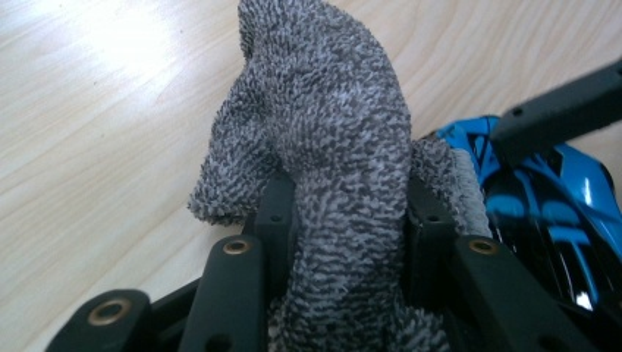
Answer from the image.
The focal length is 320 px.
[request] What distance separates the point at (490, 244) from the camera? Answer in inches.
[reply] 2.6
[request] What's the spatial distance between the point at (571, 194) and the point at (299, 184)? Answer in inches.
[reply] 4.2
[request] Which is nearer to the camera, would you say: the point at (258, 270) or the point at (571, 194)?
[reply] point at (258, 270)
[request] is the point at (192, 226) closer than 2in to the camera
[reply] Nope
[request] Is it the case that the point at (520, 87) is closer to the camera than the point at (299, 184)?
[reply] Nope
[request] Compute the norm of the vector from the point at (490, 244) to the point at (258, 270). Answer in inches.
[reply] 1.9
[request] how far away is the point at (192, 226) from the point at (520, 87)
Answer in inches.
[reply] 7.3
